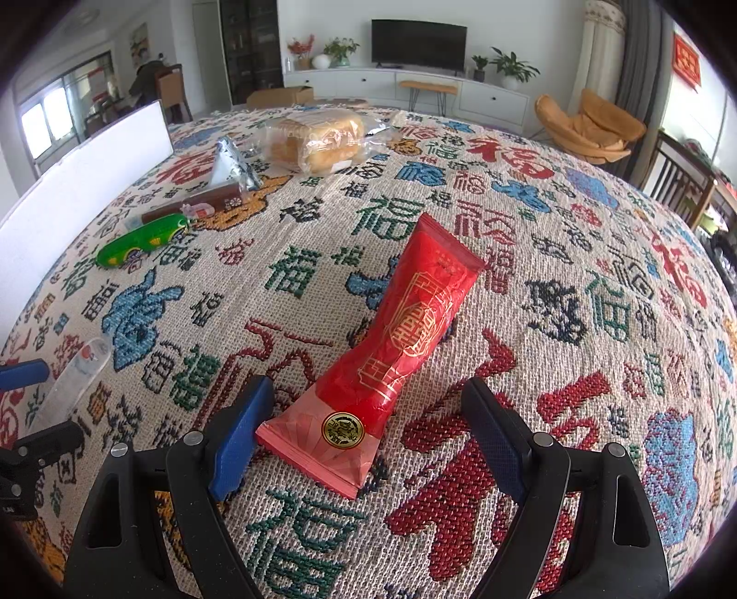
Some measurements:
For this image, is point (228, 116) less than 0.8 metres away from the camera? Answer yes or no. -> Yes.
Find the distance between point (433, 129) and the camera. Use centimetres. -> Around 33.6 centimetres.
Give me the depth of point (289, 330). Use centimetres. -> Around 13.9 centimetres.
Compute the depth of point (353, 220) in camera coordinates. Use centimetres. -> Around 19.3 centimetres.
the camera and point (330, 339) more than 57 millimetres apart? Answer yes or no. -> Yes.
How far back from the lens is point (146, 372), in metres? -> Around 0.120 metres.
